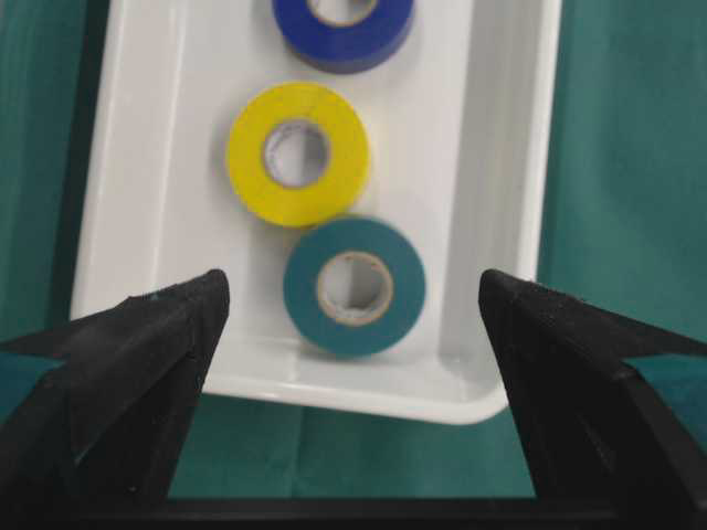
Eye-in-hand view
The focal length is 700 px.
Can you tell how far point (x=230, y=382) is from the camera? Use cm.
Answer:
It's 33.4 cm away.
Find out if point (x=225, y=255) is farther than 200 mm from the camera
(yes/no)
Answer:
yes
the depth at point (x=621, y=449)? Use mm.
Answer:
Roughly 92 mm from the viewpoint.
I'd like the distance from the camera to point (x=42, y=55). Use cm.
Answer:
Around 40.9 cm.
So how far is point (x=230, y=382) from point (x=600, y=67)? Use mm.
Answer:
Looks like 251 mm.
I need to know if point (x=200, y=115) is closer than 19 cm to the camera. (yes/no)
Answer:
no
